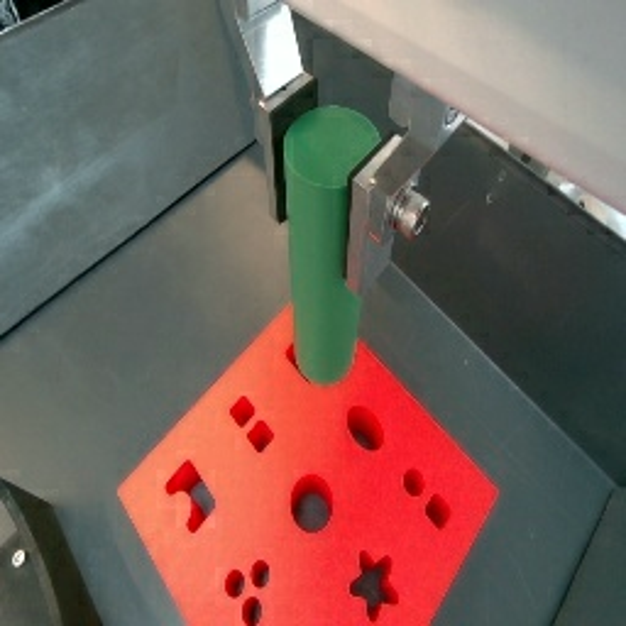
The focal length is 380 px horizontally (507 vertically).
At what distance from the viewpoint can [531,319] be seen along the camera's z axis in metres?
0.36

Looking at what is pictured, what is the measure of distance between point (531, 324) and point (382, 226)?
0.32 metres

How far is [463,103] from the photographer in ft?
0.24

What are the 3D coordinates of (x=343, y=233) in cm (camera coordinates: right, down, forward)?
(1.2, -2.0, 12.6)

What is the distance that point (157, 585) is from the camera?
1.089 ft

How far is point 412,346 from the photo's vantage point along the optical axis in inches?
16.94

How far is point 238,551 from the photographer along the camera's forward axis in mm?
299

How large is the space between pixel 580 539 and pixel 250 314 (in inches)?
14.44

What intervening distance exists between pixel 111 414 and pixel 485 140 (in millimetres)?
405

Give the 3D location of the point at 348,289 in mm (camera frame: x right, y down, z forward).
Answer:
(16, -7, 145)

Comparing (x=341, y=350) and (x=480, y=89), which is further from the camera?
(x=341, y=350)

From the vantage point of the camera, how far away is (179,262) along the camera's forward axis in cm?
47.4

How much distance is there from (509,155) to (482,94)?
0.27 m

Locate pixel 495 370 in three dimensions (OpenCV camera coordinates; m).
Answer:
(0.208, 0.048, 0.418)

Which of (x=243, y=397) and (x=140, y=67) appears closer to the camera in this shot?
(x=243, y=397)

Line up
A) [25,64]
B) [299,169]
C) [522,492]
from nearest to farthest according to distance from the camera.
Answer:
[299,169]
[522,492]
[25,64]

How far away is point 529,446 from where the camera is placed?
38.4 centimetres

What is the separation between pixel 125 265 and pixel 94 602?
0.911 ft

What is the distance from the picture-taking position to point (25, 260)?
0.43m

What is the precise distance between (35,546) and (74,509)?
65 mm

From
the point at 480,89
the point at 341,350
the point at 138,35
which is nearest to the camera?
the point at 480,89

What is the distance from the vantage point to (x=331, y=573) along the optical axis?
0.962ft

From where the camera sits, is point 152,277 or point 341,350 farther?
point 152,277
